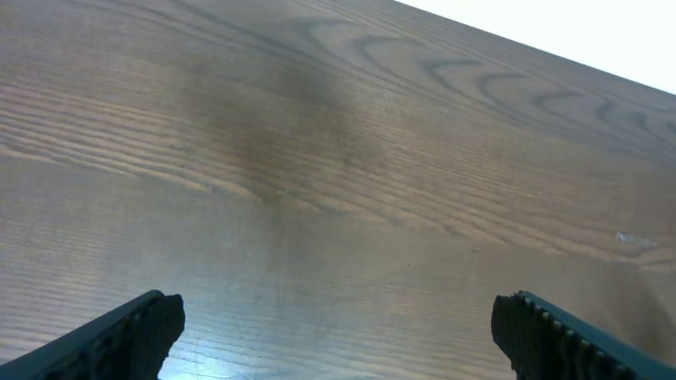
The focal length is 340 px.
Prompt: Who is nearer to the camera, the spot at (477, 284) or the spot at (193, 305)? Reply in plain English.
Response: Closer: the spot at (193, 305)

